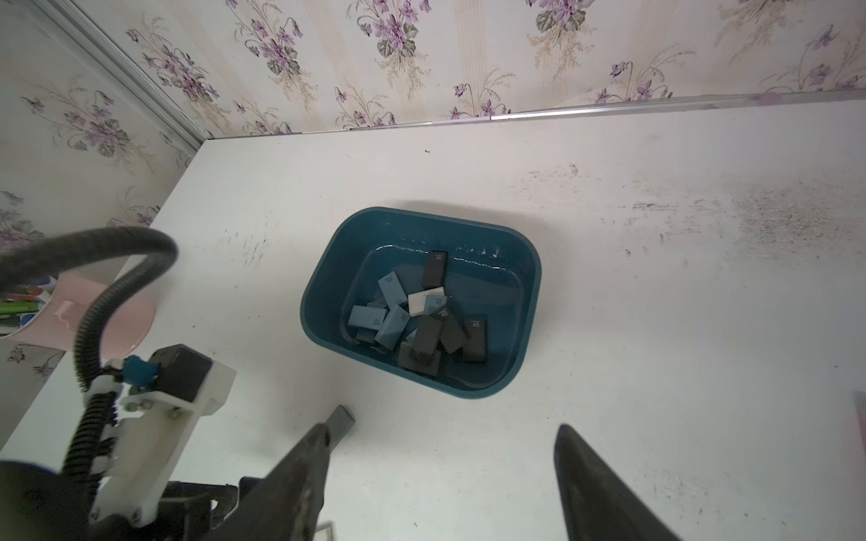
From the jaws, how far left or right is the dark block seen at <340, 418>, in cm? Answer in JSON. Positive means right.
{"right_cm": -10.6}
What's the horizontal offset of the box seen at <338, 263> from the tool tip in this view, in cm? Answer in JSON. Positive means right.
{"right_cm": -12.6}
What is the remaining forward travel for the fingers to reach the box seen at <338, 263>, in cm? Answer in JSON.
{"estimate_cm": 28.4}
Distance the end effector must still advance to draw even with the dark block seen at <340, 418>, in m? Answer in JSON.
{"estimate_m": 0.165}
